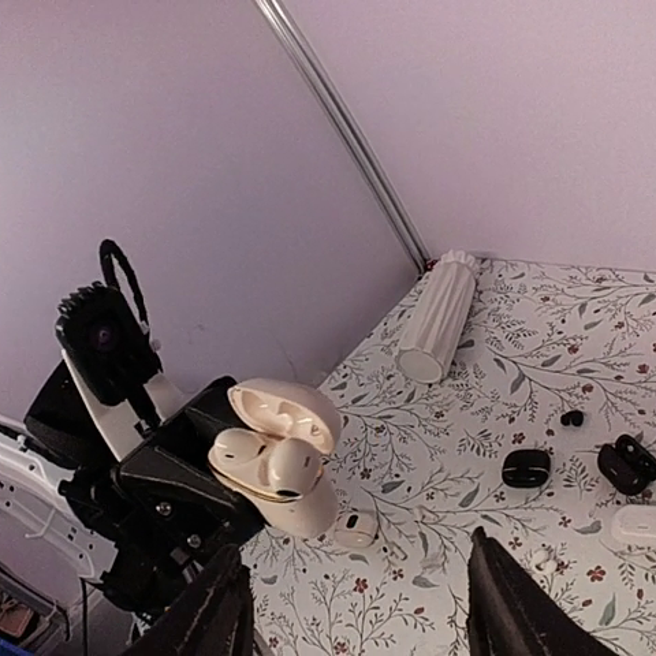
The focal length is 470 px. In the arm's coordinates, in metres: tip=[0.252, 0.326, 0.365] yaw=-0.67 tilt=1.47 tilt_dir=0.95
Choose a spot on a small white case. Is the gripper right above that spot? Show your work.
Small white case: pixel (641, 525)
Going straight down, the gripper lands: below the picture
Error right in the picture ≈ 0.106 m
Error up in the picture ≈ 0.136 m
Picture right, in the arm's axes = (cos(yaw), sin(yaw)) = (cos(-0.67), sin(-0.67)) = (0.784, -0.621)
Picture up, in the arm's axes = (-sin(yaw), cos(yaw)) = (0.621, 0.784)
Move = error right × picture right + error up × picture up = 0.106 × (0.784, -0.621) + 0.136 × (0.621, 0.784) = (0.168, 0.041) m
Goal = tip + move = (0.252, 0.326) + (0.168, 0.041) = (0.420, 0.367) m
Distance to move = √(0.168² + 0.041²) = 0.173 m
Lined up (within 0.02 m)? 0.173 ≥ 0.02, so no
